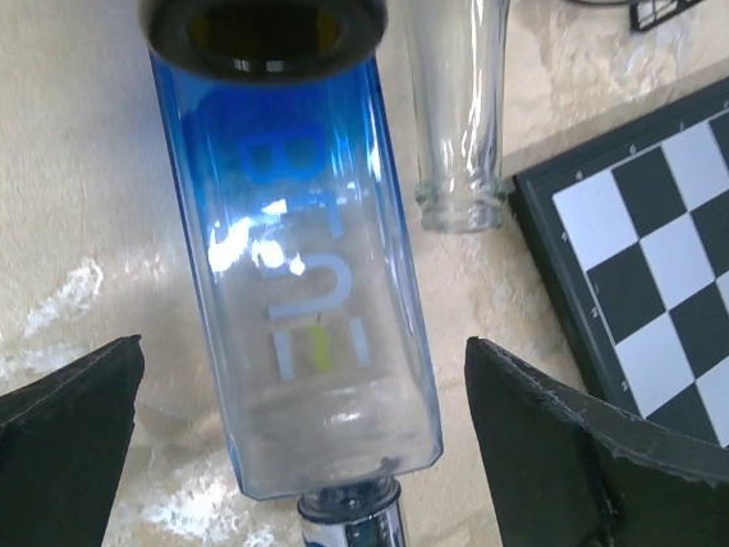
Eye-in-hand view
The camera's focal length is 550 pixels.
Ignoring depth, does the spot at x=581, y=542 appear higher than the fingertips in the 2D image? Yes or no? No.
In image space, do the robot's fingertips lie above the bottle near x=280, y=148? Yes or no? No.
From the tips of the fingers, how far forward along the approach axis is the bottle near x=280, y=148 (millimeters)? For the fingertips to be even with the bottle near x=280, y=148, the arm must advance 40 millimeters.
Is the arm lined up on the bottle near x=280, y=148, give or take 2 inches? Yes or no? yes
